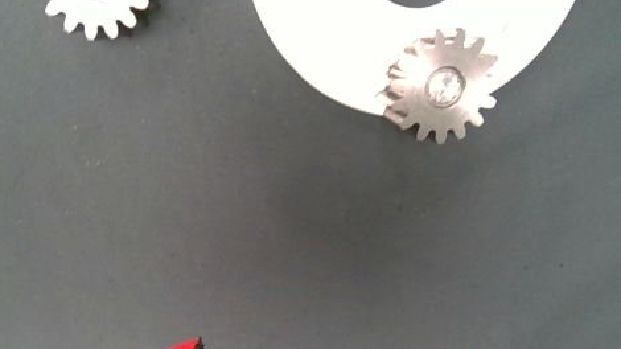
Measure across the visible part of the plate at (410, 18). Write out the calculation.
Actual size: about 12.6 cm
Edge pixels: (259, 18), (564, 18)
Size in pixels = 564 - 259 = 305 px
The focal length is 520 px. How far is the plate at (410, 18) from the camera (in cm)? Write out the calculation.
Distance from the camera = focal length * actual size / size in pixels = 520 * 12.6 / 305 = 21.5 cm
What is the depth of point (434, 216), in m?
0.253
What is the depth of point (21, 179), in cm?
23.6
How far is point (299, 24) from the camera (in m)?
0.210
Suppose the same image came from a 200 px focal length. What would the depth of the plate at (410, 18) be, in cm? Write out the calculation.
Distance from the camera = focal length * actual size / size in pixels = 200 * 12.6 / 305 = 8.3 cm
